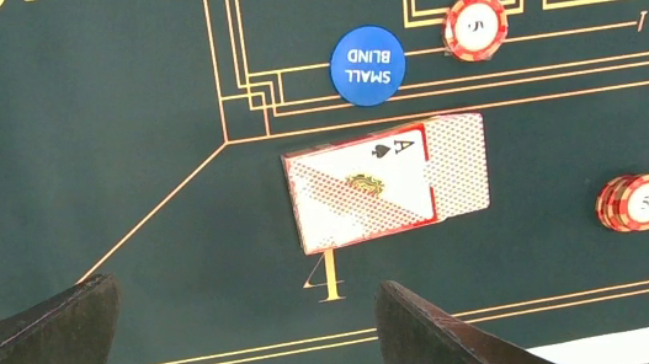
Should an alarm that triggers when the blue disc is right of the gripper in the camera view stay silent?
no
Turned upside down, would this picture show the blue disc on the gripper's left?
yes
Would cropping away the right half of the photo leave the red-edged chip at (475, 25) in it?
no
